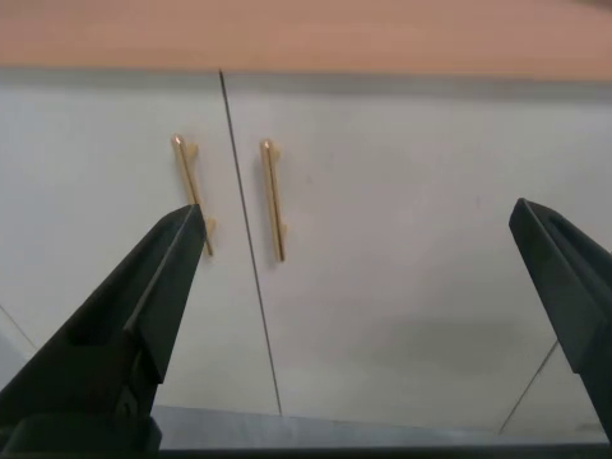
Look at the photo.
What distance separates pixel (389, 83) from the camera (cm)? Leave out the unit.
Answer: 31.9
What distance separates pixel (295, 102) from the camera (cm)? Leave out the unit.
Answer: 33.9
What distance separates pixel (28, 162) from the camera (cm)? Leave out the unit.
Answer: 41.1
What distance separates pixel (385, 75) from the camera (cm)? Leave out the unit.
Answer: 31.5
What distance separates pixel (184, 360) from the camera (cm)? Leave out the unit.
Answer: 66.7
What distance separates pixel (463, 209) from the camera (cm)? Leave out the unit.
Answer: 40.0
